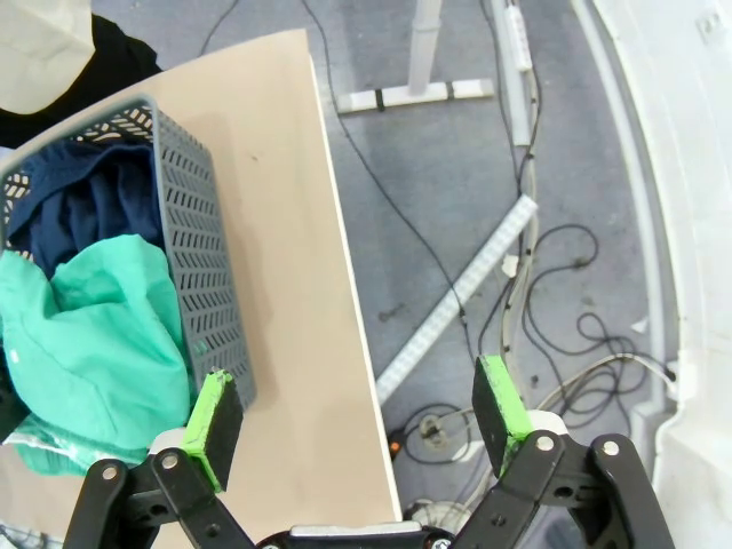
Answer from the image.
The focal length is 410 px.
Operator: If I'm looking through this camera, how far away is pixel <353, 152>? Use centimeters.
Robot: 126.3cm
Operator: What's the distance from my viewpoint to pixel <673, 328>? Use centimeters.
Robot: 114.8cm
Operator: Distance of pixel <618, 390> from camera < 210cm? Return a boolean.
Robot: true
